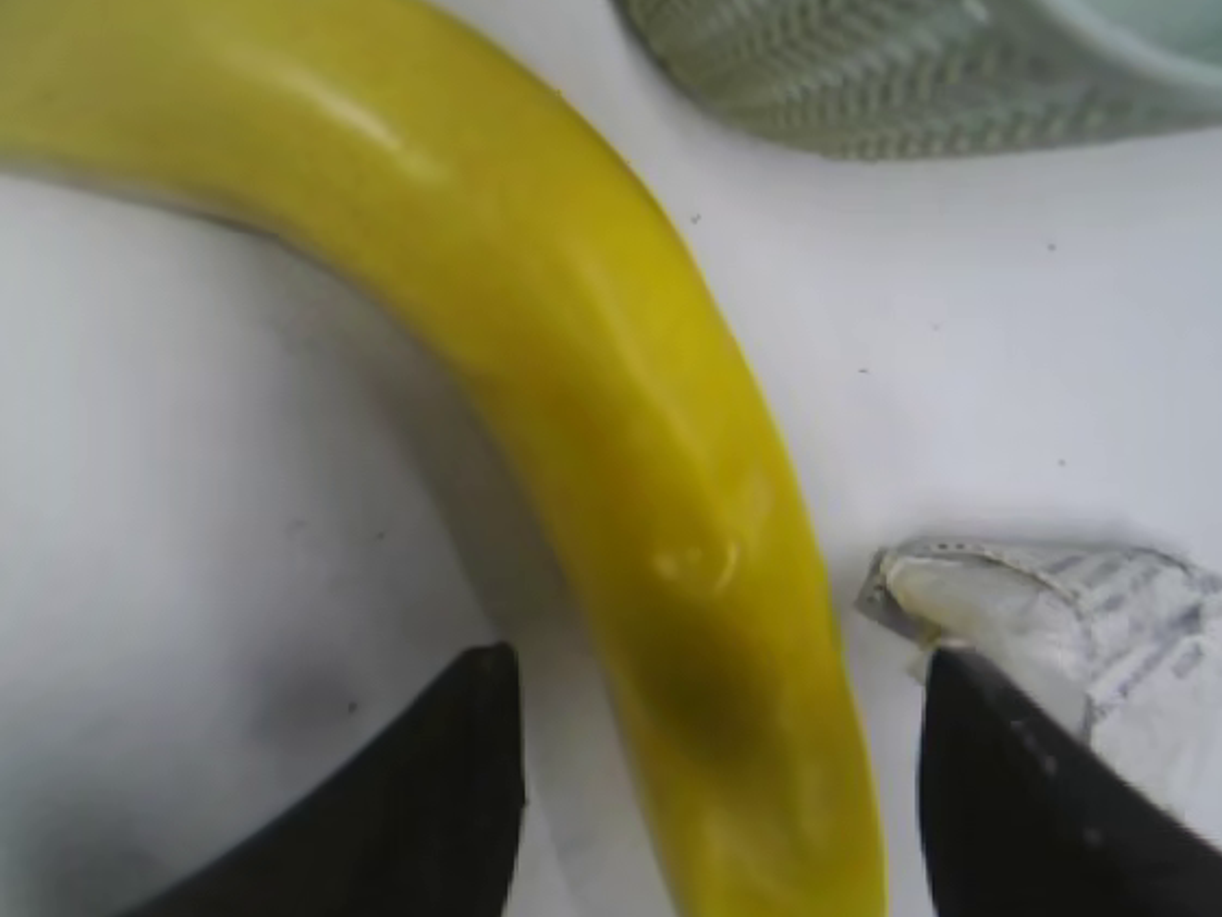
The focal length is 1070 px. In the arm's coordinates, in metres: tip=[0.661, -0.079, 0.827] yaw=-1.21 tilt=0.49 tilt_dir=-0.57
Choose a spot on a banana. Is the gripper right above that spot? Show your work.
Banana: pixel (654, 521)
Going straight down, the gripper lands at: (663, 704)
Gap right in the image ≈ -0.003 m
Gap up in the image ≈ 0.024 m
Image right, in the arm's axes = (cos(yaw), sin(yaw)) = (cos(-1.21), sin(-1.21)) = (0.353, -0.936)
Image up, in the arm's axes = (-sin(yaw), cos(yaw)) = (0.936, 0.353)
Move = gap right × image right + gap up × image up = -0.003 × (0.353, -0.936) + 0.024 × (0.936, 0.353) = (0.021, 0.011) m
New position = tip + move = (0.661, -0.079) + (0.021, 0.011) = (0.682, -0.068) m
Distance to move = √(0.021² + 0.011²) = 0.024 m
Lined up (within 0.02 m)? 0.024 ≥ 0.02, so no
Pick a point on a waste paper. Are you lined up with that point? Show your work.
Waste paper: pixel (1070, 610)
Going straight down, the gripper lands at: (663, 704)
Gap right in the image ≈ 0.057 m
Gap up in the image ≈ 0.009 m
Image right, in the arm's axes = (cos(yaw), sin(yaw)) = (cos(-1.21), sin(-1.21)) = (0.353, -0.936)
Image up, in the arm's axes = (-sin(yaw), cos(yaw)) = (0.936, 0.353)
Move = gap right × image right + gap up × image up = 0.057 × (0.353, -0.936) + 0.009 × (0.936, 0.353) = (0.029, -0.050) m
New position = tip + move = (0.661, -0.079) + (0.029, -0.050) = (0.690, -0.129) m
Distance to move = √(0.029² + (-0.050)²) = 0.058 m
Lined up (within 0.02 m)? 0.058 ≥ 0.02, so no
